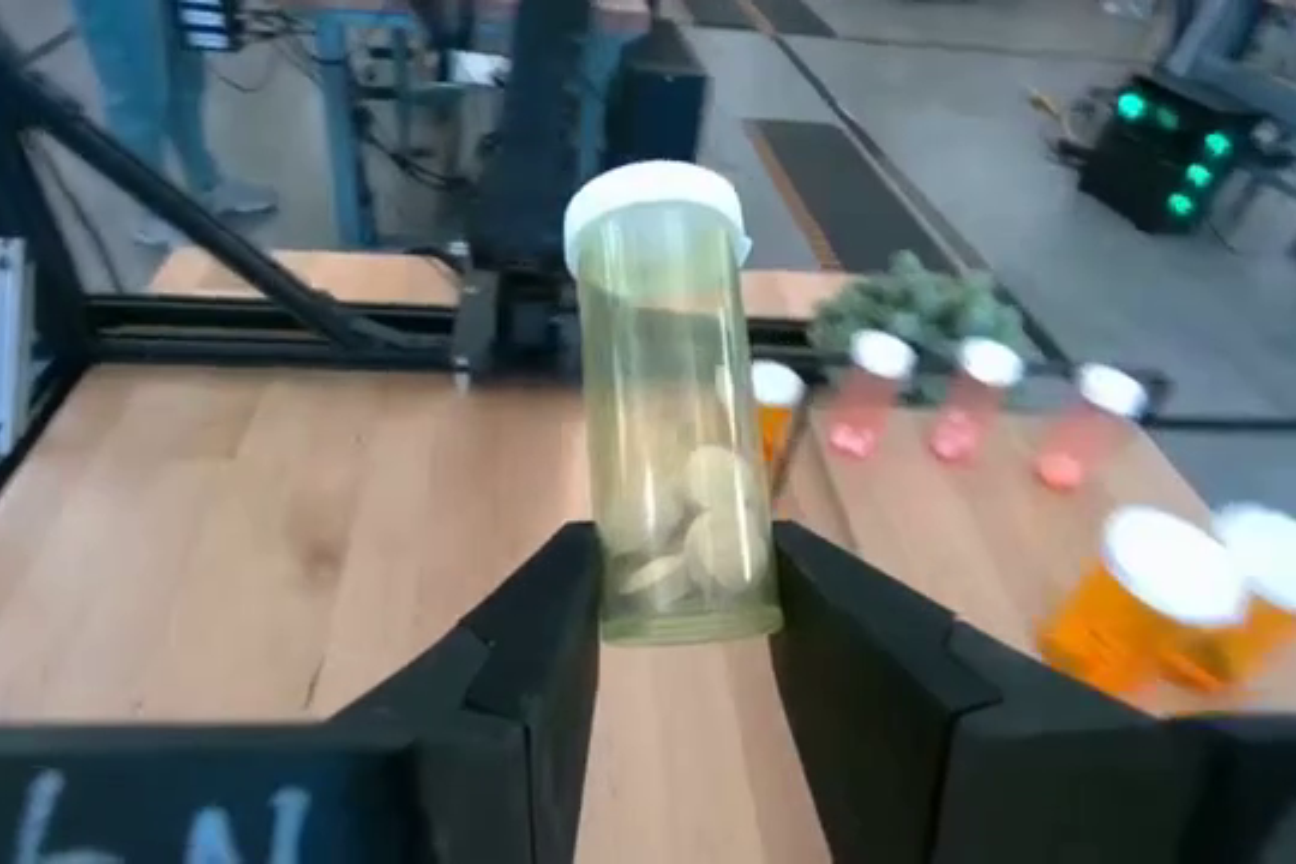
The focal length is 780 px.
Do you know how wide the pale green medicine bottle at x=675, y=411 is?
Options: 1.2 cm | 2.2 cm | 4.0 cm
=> 2.2 cm
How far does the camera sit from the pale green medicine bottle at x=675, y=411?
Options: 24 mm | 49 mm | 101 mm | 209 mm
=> 101 mm
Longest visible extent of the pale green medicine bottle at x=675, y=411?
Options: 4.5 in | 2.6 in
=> 2.6 in
